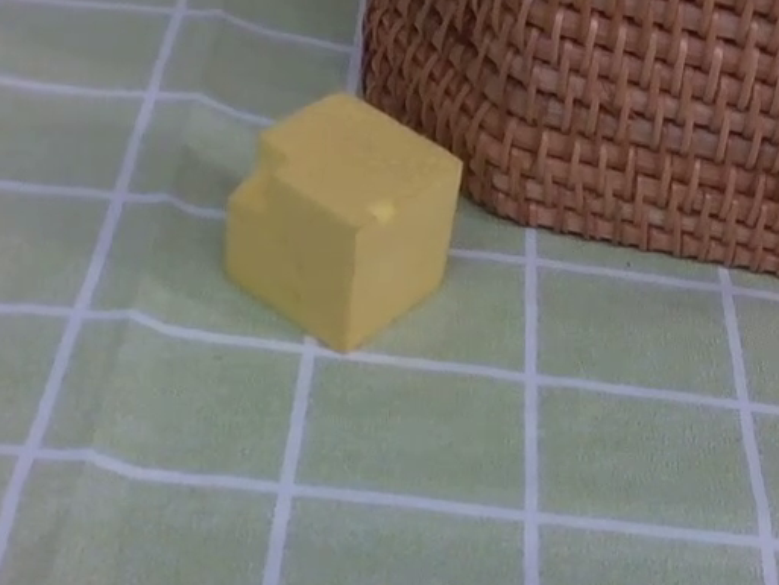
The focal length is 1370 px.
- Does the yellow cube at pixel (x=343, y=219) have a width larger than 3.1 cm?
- yes
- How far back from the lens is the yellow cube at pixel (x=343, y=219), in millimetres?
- Its depth is about 279 mm.
